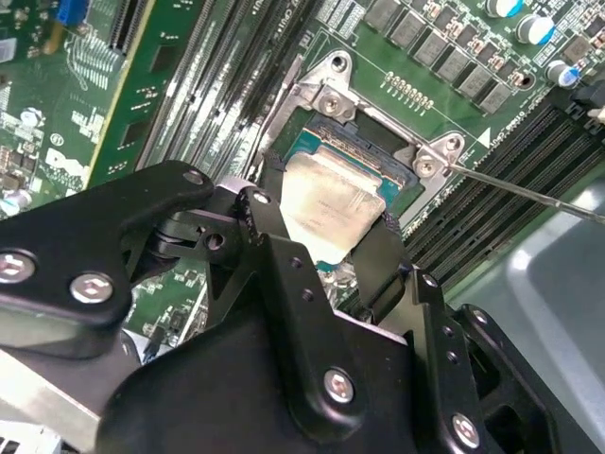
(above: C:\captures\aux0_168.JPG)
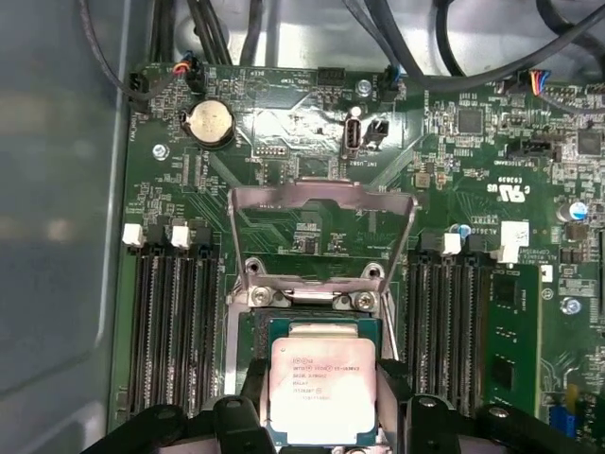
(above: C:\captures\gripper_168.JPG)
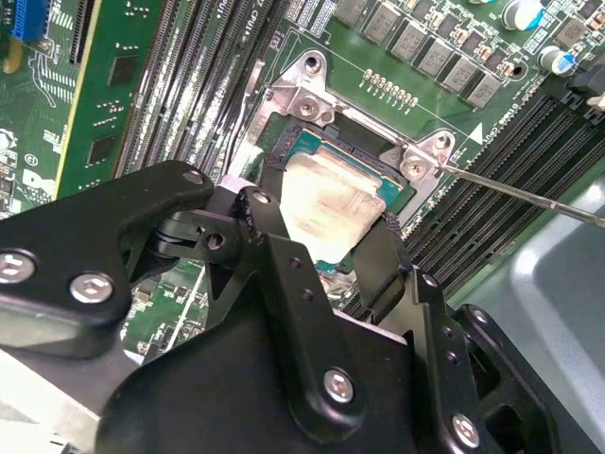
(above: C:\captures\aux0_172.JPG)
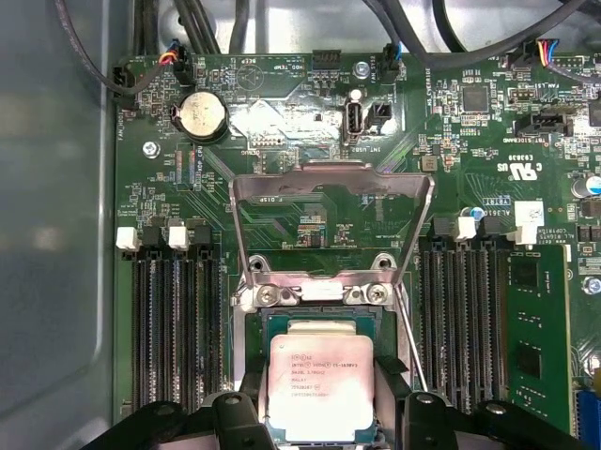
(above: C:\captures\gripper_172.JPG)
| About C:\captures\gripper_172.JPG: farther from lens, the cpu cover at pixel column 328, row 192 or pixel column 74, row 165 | the cpu cover at pixel column 328, row 192 |
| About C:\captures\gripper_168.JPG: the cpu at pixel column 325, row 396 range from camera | 15.4 cm |
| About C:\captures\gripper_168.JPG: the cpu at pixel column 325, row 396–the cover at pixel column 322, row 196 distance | 8.6 cm |
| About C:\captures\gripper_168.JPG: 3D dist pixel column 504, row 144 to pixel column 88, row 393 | 21.8 cm |
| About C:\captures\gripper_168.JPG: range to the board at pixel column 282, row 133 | 17.8 cm |
